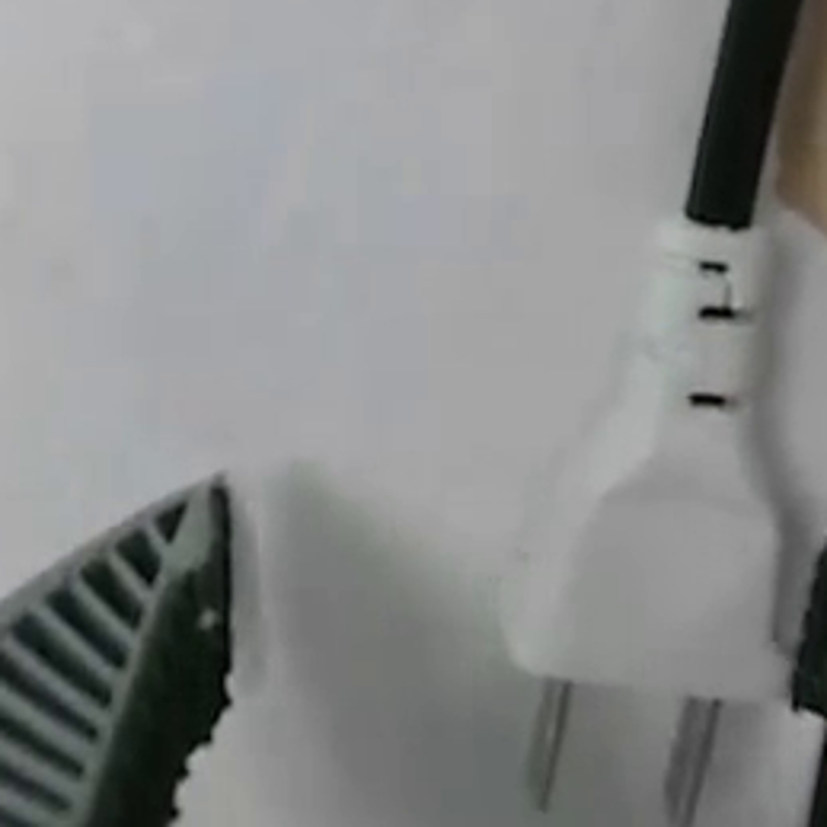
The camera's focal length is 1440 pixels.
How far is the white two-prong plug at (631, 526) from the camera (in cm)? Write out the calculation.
Physical size ≈ 2.1 cm
Endpoints: (527, 532), (776, 520)
Apparent size = √((776 − 527)² + (532 − 520)²) = 249 px
Depth = focal length × physical size ÷ apparent size = 1440 × 2.1 ÷ 249 = 12.1 cm
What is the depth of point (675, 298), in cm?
11.9
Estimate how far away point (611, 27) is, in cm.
11.4
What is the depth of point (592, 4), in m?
0.113
